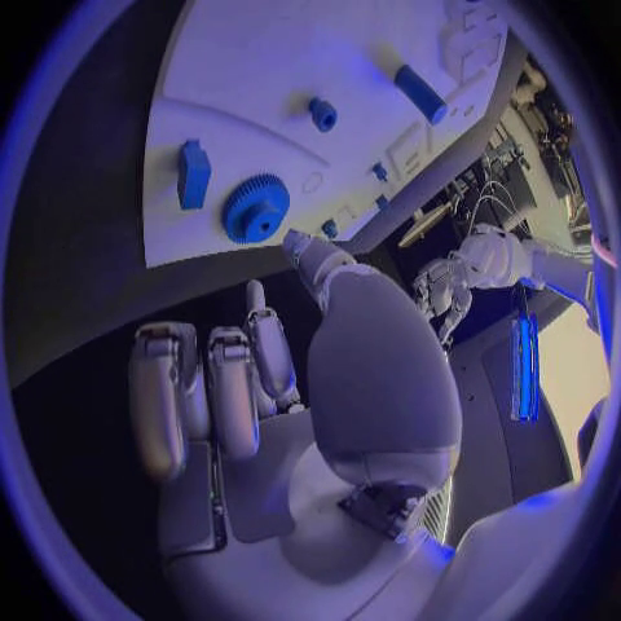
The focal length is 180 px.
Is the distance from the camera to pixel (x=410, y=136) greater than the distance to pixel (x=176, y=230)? yes
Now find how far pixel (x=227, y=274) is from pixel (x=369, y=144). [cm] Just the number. 20.5
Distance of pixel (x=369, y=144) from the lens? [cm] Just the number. 13.7
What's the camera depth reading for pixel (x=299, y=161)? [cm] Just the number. 11.7
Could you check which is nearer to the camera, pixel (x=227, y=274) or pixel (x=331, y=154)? pixel (x=331, y=154)
